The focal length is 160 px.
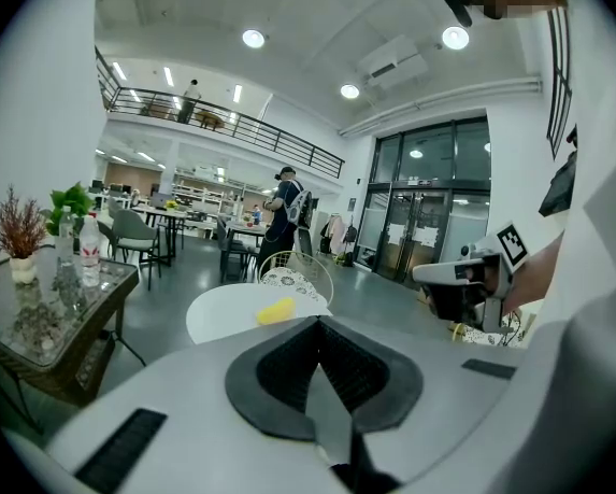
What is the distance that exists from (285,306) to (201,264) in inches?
99.26

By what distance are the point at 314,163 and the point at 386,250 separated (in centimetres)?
349.6

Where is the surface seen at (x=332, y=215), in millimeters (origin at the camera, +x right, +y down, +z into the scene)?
(837, -1059, 5391)

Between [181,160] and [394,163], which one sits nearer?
[181,160]

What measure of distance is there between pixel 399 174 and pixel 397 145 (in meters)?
1.079

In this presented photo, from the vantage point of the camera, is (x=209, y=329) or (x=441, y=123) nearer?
(x=209, y=329)

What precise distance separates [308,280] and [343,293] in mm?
1702

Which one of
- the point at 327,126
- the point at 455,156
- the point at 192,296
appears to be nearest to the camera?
the point at 192,296

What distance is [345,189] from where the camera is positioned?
546.6cm

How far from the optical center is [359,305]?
7.947ft

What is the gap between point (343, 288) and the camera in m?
2.987

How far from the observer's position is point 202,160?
12.140ft

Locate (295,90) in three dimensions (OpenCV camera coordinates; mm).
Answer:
(-440, -4676, 3678)

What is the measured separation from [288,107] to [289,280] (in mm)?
5622

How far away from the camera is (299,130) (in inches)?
178.94

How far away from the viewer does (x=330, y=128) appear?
501.8 cm

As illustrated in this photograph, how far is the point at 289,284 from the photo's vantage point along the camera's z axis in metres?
1.188

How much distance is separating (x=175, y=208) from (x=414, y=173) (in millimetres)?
5440

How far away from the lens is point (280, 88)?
3589mm

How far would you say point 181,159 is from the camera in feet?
10.995

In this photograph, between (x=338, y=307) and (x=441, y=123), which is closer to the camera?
(x=338, y=307)

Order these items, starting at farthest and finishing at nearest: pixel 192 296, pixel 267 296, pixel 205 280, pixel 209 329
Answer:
pixel 205 280 → pixel 192 296 → pixel 267 296 → pixel 209 329

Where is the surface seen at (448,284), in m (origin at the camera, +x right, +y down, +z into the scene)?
(0.197, 0.056, 0.182)
